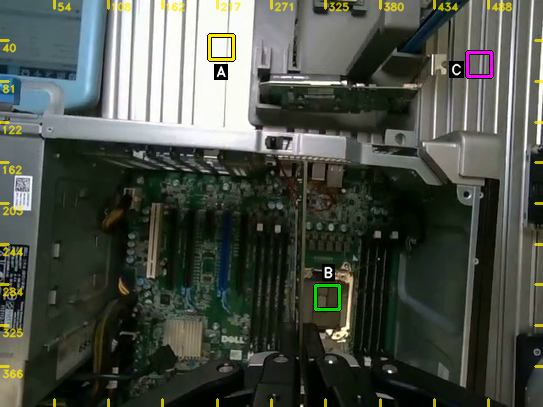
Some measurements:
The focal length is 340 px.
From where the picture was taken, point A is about 41 cm away.
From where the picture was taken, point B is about 40 cm away.
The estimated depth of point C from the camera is 42 cm.
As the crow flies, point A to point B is 33 cm.
